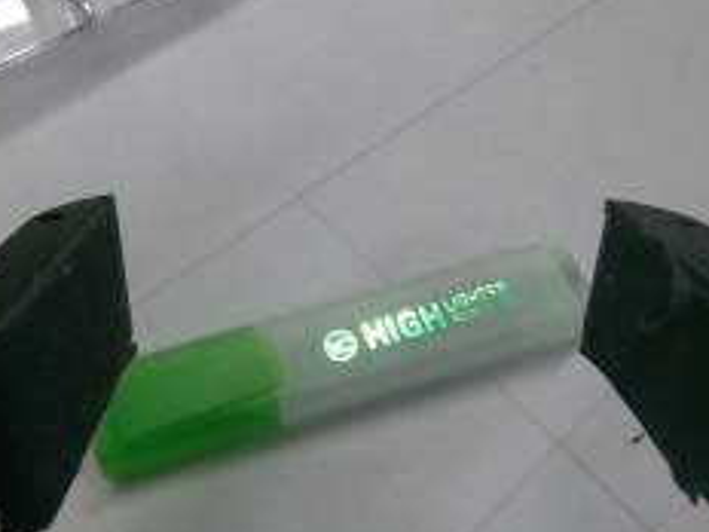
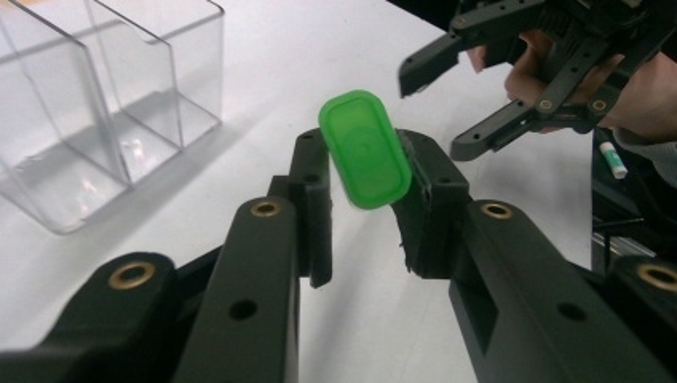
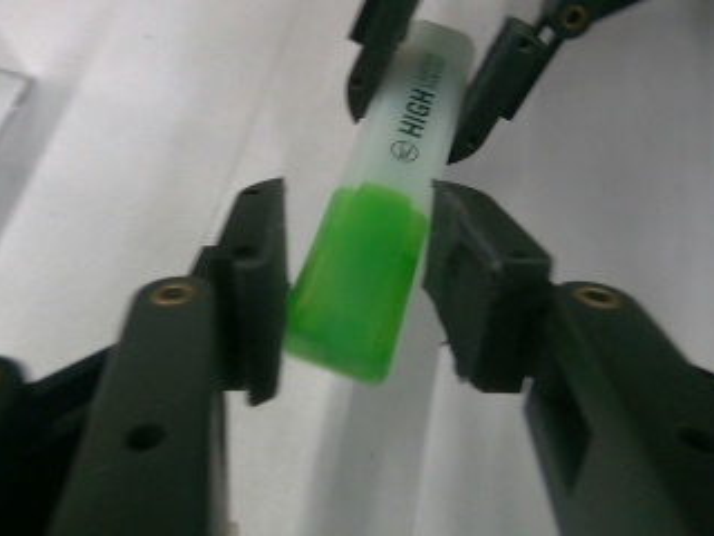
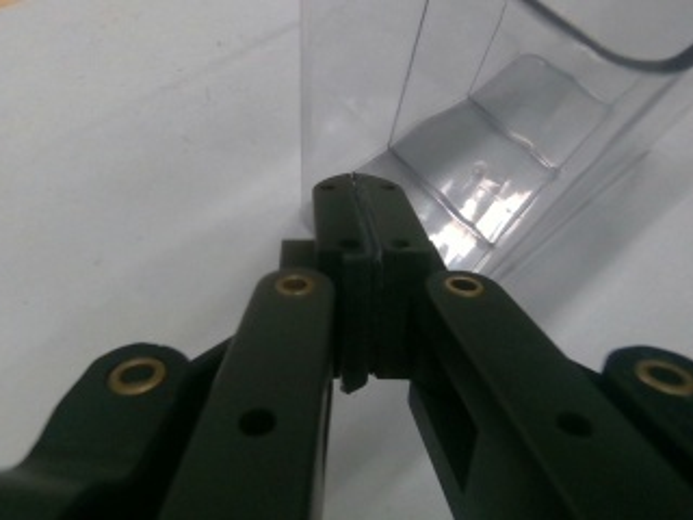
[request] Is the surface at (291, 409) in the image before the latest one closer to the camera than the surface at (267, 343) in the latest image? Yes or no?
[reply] no
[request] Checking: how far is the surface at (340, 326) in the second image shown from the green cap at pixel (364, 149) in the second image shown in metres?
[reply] 0.131 metres
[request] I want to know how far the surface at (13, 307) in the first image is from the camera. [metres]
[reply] 0.073 metres
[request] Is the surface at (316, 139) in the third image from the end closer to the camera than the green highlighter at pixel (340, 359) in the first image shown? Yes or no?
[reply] yes
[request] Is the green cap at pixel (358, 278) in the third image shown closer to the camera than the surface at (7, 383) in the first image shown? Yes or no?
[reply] no
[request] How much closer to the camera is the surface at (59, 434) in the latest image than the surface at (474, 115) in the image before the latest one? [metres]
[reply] 0.083 metres
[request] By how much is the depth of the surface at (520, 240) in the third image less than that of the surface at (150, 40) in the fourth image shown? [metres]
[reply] 0.096 metres
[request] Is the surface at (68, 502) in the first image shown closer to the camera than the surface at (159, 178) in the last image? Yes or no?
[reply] yes
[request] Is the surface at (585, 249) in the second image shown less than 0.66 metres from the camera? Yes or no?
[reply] yes
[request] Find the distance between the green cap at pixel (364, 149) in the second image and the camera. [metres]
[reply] 0.093 metres
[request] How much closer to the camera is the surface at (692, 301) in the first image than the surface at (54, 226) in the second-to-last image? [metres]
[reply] 0.087 metres
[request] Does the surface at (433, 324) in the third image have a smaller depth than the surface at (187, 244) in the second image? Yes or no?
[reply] yes
